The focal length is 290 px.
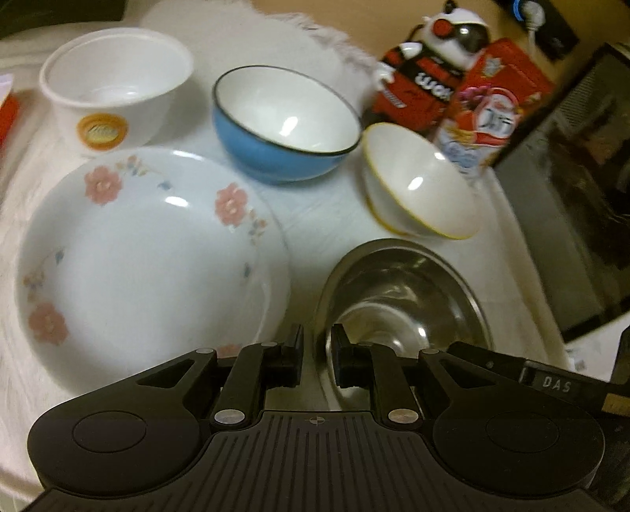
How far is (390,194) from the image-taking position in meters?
0.234

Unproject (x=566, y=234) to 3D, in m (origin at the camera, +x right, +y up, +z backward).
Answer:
(0.377, 0.039, -0.327)

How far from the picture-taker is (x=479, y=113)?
319 millimetres

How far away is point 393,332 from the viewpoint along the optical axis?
225 mm

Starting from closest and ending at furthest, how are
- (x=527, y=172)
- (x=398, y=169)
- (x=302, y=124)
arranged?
(x=302, y=124) → (x=398, y=169) → (x=527, y=172)

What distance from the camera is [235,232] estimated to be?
210mm

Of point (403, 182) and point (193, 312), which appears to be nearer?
point (193, 312)

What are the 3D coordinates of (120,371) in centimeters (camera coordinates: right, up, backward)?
(-11.8, -6.7, -13.9)

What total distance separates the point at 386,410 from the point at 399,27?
0.490 metres

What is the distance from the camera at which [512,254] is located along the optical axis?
1.307 ft

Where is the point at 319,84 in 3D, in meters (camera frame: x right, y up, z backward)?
(0.002, 0.188, -0.277)

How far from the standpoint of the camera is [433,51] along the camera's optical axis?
0.279m

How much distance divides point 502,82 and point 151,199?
0.446 meters

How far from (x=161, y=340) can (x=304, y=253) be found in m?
0.136

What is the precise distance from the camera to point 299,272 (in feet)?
0.784

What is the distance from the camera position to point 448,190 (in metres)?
0.318

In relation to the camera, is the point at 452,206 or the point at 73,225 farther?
the point at 452,206

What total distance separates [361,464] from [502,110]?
48.7 centimetres

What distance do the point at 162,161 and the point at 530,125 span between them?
0.572 m

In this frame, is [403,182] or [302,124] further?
[403,182]

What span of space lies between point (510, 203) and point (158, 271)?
525 millimetres

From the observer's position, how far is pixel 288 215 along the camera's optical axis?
0.263 metres

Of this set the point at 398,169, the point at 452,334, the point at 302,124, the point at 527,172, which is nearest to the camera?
the point at 452,334
